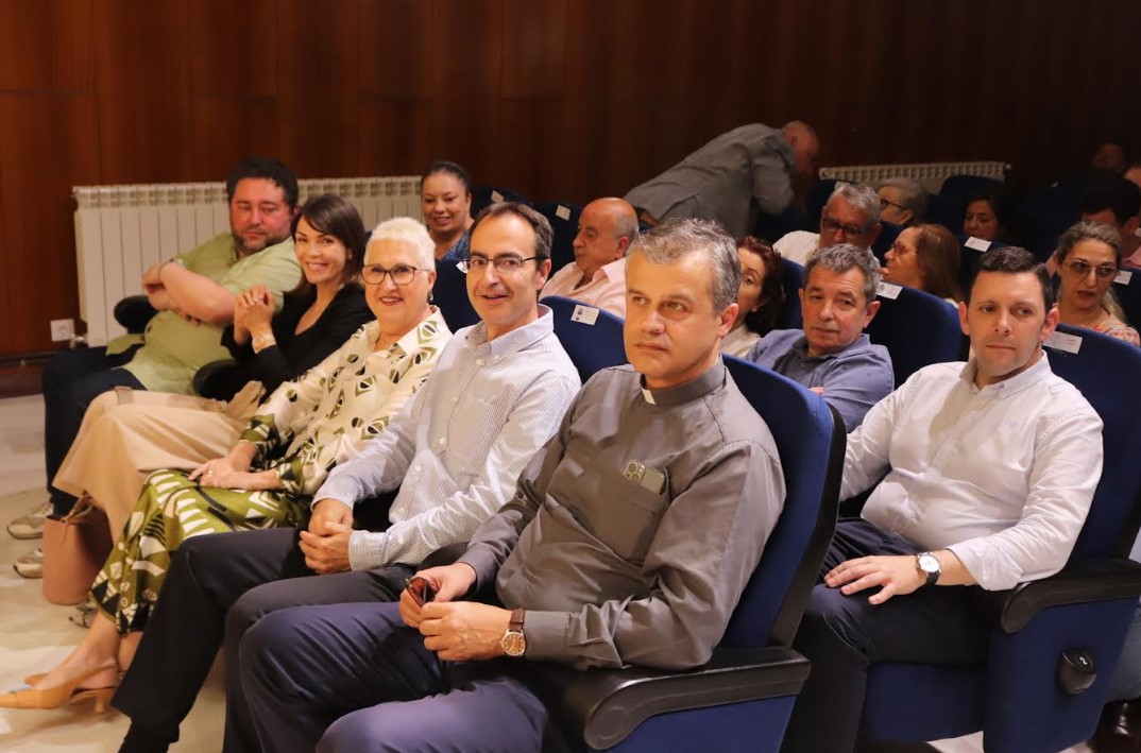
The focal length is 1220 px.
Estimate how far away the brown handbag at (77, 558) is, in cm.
333.6
